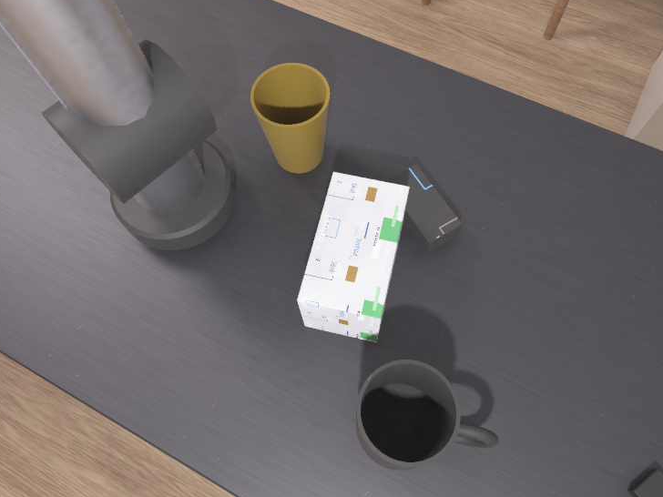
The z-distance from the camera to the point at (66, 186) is 59.7 cm.
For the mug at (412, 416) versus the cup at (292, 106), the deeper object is the cup.
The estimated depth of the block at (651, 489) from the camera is 45.0 cm.
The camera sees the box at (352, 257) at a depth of 46.5 cm.
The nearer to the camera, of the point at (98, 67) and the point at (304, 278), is the point at (98, 67).
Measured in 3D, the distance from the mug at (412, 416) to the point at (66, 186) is 42.8 cm.
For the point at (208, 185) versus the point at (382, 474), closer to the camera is the point at (382, 474).
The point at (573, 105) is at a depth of 154.5 cm.
